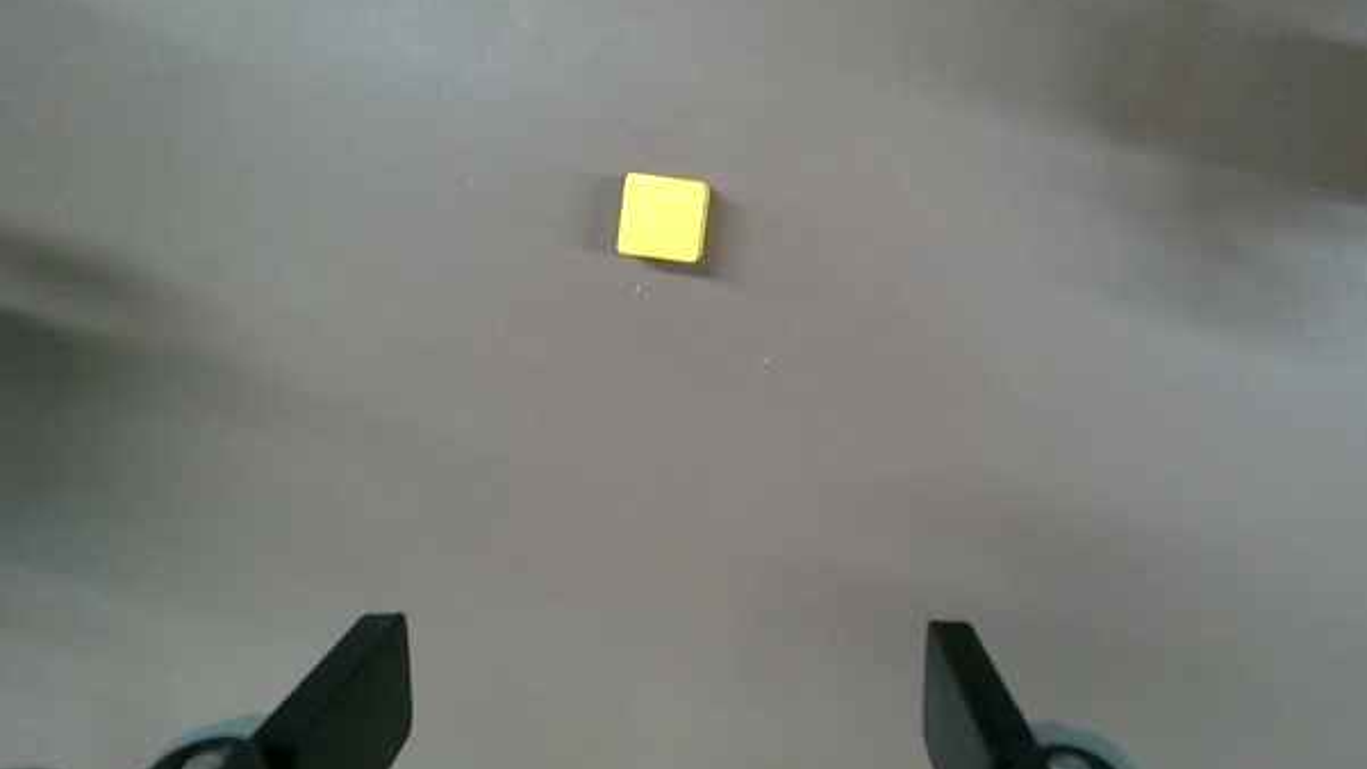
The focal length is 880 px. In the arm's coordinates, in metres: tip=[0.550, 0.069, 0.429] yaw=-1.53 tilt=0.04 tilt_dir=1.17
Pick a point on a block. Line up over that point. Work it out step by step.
Block: at (663, 215)
Where the gripper would land: (737, 348)
Error right in the picture ≈ -0.042 m
Error up in the picture ≈ 0.089 m
Picture right, in the arm's axes = (cos(yaw), sin(yaw)) = (cos(-1.53), sin(-1.53)) = (0.041, -0.999)
Picture up, in the arm's axes = (-sin(yaw), cos(yaw)) = (0.999, 0.041)
Move = error right × picture right + error up × picture up = -0.042 × (0.041, -0.999) + 0.089 × (0.999, 0.041) = (0.087, 0.046) m
New position = tip + move = (0.550, 0.069) + (0.087, 0.046) = (0.637, 0.115) m
Length of the move = √(0.087² + 0.046²) = 0.098 m
Lined up already (within 0.02 m)? 0.098 ≥ 0.02, so no
